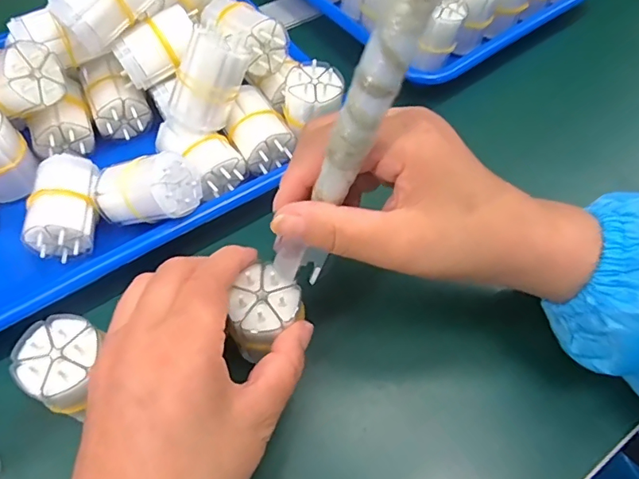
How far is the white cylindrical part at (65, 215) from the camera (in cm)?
31.2
